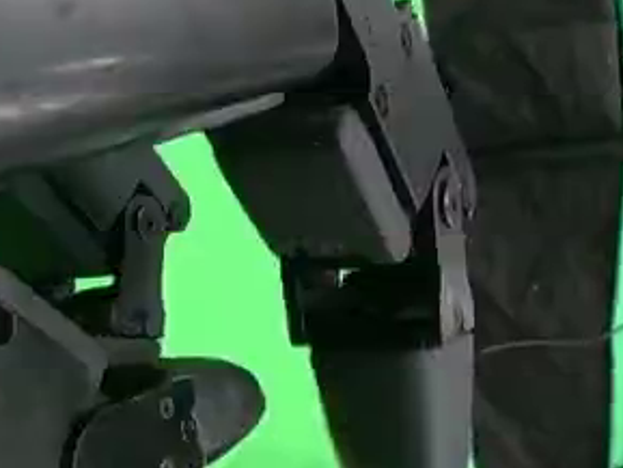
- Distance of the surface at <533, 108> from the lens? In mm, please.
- 955 mm.
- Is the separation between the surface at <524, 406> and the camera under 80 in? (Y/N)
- Y.
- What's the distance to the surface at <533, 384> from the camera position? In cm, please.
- 103.8 cm.
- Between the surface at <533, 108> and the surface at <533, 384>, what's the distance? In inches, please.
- 13.4 in.
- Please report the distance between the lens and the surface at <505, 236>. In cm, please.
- 99.6 cm.
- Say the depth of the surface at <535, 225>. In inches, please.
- 38.5 in.
